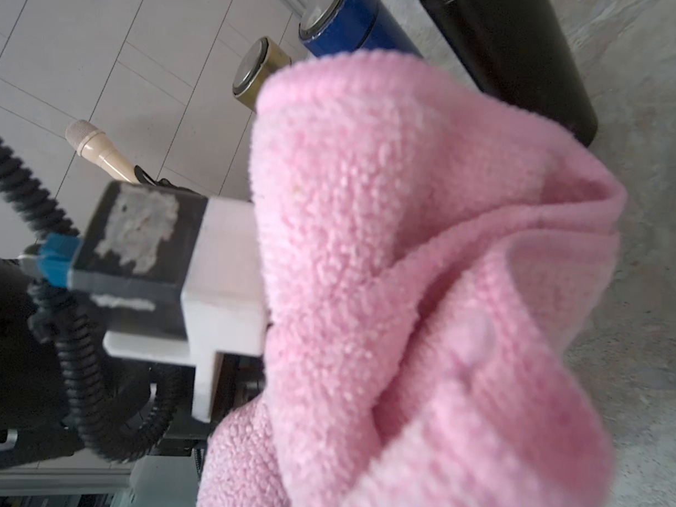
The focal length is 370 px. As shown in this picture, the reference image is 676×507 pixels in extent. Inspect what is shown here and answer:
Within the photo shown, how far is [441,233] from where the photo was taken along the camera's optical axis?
0.064 meters

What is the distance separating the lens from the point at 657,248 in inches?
10.80

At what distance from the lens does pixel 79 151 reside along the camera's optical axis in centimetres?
56.7

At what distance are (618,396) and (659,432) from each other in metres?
0.029

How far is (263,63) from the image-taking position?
36.6cm

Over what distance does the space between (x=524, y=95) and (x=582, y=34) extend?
0.164m

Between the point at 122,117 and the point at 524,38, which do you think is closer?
the point at 524,38

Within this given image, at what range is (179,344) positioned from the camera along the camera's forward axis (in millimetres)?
109

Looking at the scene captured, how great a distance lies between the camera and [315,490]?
58mm

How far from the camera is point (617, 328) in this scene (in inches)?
10.86

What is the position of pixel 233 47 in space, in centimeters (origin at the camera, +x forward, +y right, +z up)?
(79.8, -22.0, 40.2)

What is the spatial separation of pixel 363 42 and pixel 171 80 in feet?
1.901

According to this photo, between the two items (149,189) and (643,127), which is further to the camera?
(643,127)

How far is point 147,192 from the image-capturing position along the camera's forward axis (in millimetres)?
99

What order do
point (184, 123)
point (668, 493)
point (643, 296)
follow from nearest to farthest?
point (668, 493), point (643, 296), point (184, 123)

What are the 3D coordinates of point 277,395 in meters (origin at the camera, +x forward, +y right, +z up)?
(0.061, -0.010, -0.022)

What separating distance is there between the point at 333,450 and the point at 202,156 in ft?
2.695

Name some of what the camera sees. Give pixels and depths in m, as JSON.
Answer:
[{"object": "pink cloth", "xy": [403, 286], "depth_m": 0.059}]
